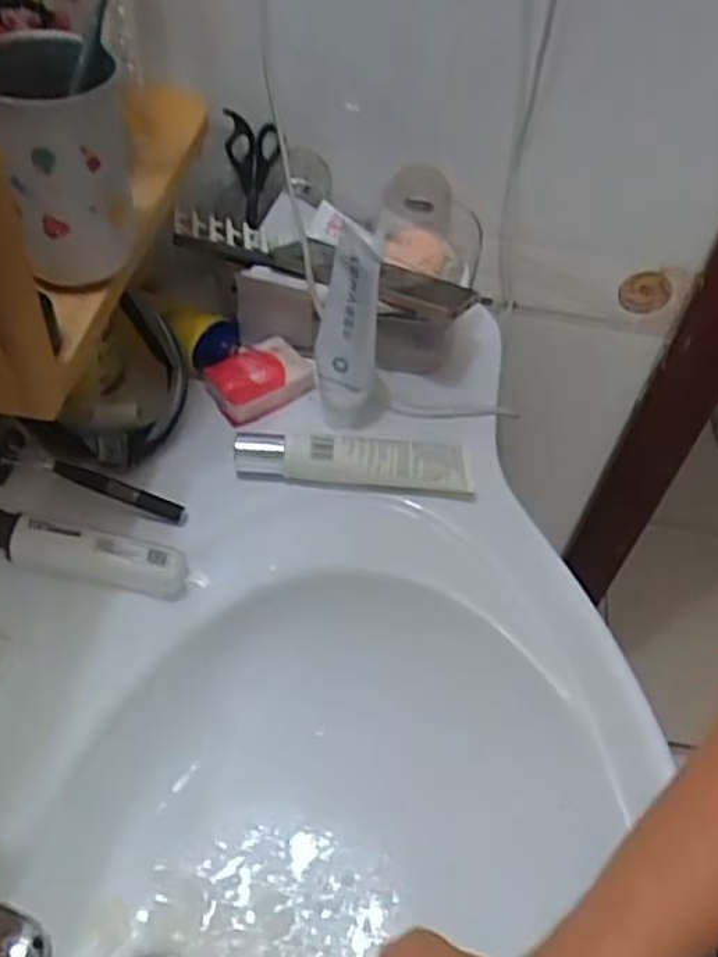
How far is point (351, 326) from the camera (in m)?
0.618
